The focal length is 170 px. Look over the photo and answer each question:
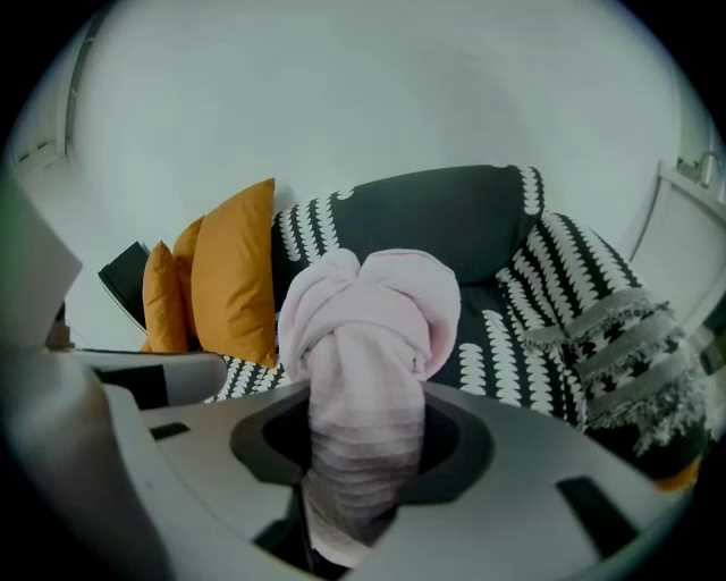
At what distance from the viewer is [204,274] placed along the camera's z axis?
390mm

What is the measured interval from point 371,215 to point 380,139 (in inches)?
7.66

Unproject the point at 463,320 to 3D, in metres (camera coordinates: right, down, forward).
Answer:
(0.229, 0.065, 0.350)

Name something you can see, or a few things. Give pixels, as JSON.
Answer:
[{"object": "cloth", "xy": [366, 340]}]

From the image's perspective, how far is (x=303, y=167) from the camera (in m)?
0.406

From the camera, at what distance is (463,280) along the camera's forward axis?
42.8 cm

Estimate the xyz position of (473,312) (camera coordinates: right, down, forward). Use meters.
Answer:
(0.261, 0.048, 0.357)

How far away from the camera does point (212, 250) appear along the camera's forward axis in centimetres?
38.9

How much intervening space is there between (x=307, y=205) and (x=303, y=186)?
7.1 cm

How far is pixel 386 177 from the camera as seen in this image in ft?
1.282

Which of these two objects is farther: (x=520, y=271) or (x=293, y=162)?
(x=293, y=162)

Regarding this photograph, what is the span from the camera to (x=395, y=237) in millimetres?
413

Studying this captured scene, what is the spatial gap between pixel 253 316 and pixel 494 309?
0.590 m

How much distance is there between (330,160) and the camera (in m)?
0.385

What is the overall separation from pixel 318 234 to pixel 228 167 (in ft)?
1.352

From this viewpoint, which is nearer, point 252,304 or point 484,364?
point 484,364

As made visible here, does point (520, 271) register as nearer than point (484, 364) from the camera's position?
No

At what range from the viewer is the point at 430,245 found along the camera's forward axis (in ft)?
1.319
